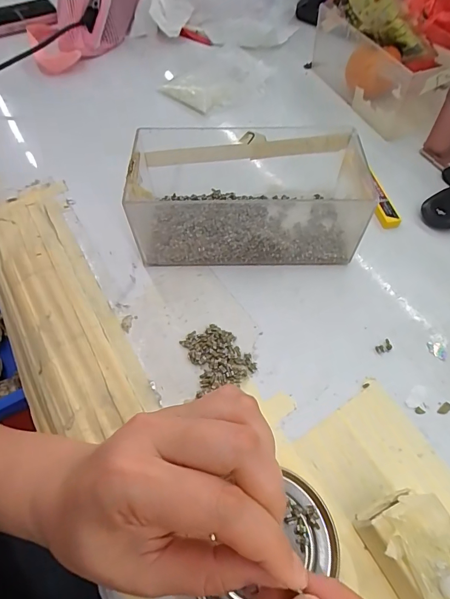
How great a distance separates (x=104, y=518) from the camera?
145mm

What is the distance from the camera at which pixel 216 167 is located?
345mm

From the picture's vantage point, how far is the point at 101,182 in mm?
588

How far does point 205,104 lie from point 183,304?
0.884 feet

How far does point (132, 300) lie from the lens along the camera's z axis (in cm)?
30.7

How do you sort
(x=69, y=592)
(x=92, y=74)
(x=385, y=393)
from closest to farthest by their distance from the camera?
(x=385, y=393), (x=69, y=592), (x=92, y=74)

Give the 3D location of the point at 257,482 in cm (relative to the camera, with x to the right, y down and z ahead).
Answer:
(1.2, 6.9, 14.6)

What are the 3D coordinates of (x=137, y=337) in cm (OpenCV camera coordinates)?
(-6.5, 2.9, 29.0)

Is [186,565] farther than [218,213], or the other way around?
[218,213]

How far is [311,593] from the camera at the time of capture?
145 millimetres

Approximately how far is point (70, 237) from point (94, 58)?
0.327 meters

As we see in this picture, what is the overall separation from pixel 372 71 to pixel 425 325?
0.290 m

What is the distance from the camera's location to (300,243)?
0.321m

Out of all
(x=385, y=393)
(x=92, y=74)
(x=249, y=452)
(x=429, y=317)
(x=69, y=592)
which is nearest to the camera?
(x=249, y=452)

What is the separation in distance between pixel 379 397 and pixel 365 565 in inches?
3.86

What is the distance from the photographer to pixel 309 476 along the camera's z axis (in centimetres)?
23.2

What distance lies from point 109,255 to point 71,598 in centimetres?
31.7

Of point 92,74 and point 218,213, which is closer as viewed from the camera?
point 218,213

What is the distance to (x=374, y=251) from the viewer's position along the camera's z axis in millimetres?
330

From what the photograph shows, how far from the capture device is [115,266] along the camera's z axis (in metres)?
0.327

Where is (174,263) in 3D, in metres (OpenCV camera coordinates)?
(-0.043, -0.030, 0.323)

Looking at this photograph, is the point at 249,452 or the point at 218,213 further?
the point at 218,213

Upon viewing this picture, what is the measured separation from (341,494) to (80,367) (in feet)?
0.611
